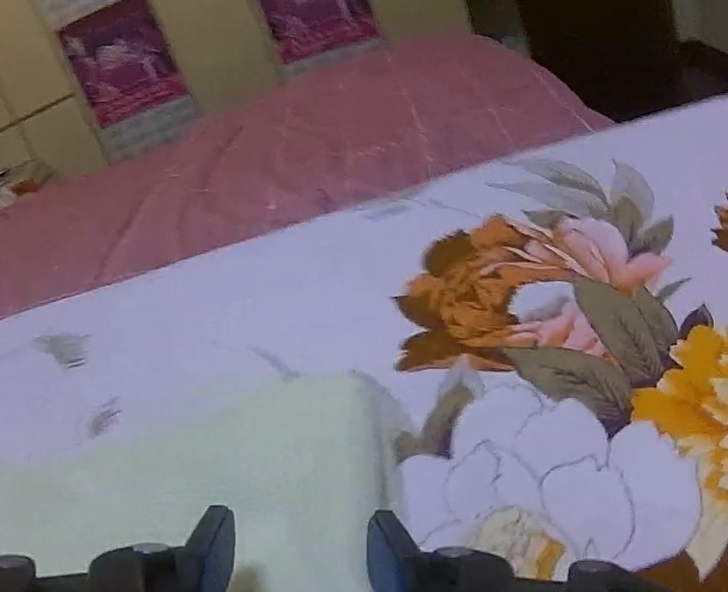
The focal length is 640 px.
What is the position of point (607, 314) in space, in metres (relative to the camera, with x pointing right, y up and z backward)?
(0.102, -0.006, -0.256)

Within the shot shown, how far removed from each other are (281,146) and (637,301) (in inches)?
47.63

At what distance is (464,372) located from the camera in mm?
254

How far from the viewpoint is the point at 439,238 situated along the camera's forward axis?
0.341 meters

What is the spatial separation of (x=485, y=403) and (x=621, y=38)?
118.55 inches

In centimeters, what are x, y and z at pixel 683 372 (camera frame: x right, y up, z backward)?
(12.0, -2.5, -21.9)

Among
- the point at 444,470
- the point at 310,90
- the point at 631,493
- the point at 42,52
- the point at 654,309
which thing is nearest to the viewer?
the point at 631,493

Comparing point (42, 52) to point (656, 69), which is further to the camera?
point (656, 69)

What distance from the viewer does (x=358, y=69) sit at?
1.783m

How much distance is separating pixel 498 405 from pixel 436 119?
110.4 centimetres

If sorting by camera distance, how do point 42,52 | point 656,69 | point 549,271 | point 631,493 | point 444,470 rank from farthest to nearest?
point 656,69, point 42,52, point 549,271, point 444,470, point 631,493

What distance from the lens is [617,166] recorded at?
0.350 metres

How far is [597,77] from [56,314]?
9.085 feet

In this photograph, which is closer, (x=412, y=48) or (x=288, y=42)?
(x=412, y=48)

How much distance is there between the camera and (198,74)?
2.251 meters

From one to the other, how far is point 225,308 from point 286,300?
37 mm

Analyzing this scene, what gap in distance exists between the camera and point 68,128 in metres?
2.258

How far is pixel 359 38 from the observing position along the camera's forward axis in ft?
7.502

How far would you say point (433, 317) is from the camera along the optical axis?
290mm

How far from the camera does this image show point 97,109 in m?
2.241

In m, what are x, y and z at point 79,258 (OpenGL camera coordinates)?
(-0.619, 0.093, -1.313)

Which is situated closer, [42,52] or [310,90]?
[310,90]

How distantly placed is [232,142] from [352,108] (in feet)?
1.021
